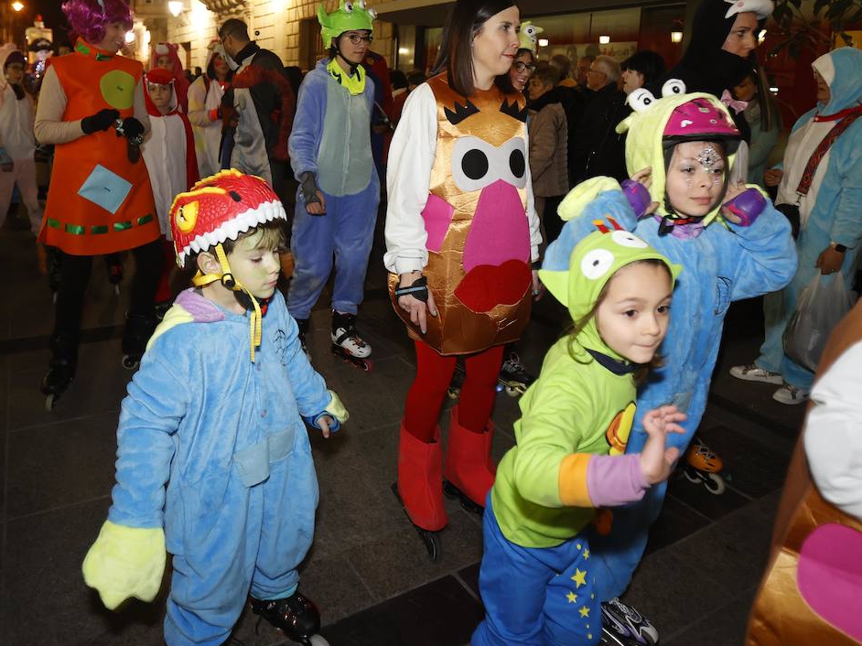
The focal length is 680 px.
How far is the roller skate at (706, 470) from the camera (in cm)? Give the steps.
Edges: (683, 459), (726, 483)
True size ≈ 23.0 cm
Size in pixels = √((726 - 683)² + (483 - 459)²) = 49 px
Depth = focal length · true size / size in pixels = 680 · 23.0 / 49 = 319.2 cm
